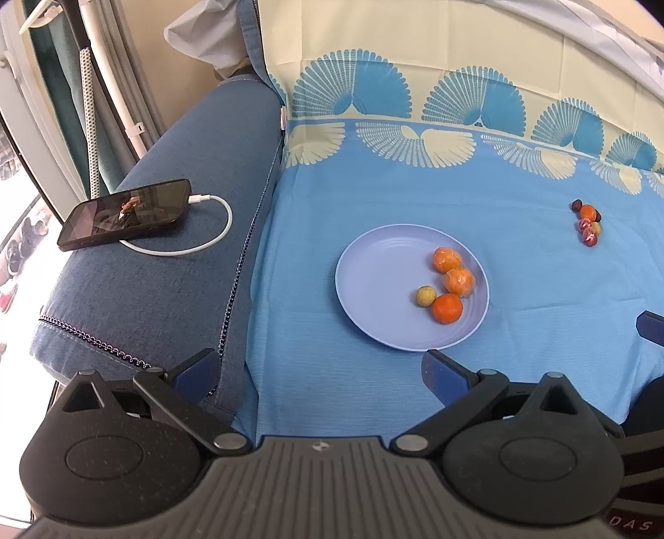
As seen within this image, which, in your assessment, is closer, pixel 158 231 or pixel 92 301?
pixel 92 301

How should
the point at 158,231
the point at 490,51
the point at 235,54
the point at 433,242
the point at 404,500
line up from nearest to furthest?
the point at 404,500, the point at 158,231, the point at 433,242, the point at 490,51, the point at 235,54

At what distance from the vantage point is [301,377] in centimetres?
32.9

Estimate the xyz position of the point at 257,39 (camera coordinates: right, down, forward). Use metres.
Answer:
(-0.145, -0.525, 0.518)

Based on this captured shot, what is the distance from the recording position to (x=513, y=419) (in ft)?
0.201

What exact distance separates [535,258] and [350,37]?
1.835ft

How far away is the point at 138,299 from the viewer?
237 millimetres

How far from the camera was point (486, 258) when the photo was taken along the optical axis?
16.39 inches

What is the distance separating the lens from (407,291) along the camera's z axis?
387mm

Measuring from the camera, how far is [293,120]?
0.619 meters

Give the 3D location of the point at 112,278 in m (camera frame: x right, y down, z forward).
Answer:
(-0.194, 0.001, 0.236)

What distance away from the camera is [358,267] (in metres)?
0.411

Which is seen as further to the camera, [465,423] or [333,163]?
[333,163]

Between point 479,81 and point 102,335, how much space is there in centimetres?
79.9

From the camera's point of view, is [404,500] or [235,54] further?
[235,54]

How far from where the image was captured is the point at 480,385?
84 mm

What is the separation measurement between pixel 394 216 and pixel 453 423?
1.474 feet

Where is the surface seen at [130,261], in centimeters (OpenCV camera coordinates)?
(-18.3, -1.5, 25.1)

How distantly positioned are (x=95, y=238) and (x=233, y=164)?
0.722 feet

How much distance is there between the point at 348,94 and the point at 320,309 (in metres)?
0.488

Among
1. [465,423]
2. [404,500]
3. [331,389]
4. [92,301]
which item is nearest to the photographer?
[404,500]

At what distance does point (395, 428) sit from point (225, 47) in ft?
2.604

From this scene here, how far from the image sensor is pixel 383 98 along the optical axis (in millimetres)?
591
